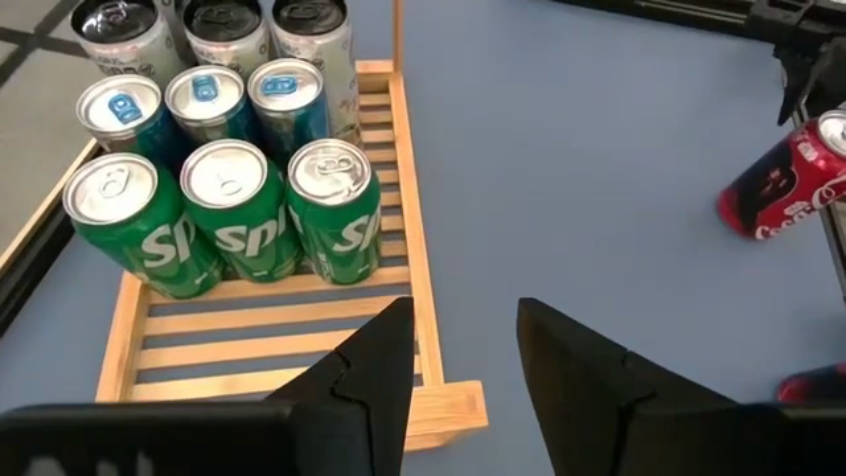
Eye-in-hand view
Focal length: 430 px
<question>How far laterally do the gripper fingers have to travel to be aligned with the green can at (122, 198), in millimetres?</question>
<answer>left by 203 millimetres</answer>
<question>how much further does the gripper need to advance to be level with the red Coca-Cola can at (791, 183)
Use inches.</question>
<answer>roughly 10 inches</answer>
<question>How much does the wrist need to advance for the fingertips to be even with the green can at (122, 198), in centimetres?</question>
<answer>roughly 16 centimetres</answer>
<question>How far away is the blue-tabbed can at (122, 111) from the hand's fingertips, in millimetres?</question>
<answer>roughly 293 millimetres</answer>
